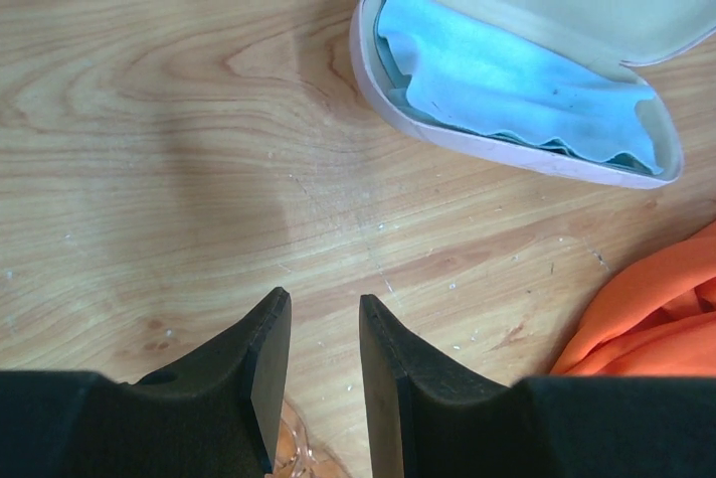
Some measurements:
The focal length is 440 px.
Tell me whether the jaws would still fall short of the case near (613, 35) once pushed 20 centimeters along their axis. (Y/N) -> N
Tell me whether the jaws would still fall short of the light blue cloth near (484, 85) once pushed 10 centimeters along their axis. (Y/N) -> N
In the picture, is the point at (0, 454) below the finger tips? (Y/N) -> Y
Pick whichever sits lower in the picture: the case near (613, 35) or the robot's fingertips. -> The robot's fingertips
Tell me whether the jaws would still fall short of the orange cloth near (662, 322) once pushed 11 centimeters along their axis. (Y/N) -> N
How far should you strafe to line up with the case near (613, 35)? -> 12.9 centimeters right
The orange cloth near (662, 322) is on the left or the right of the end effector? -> Right
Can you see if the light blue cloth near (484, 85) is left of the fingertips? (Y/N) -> N
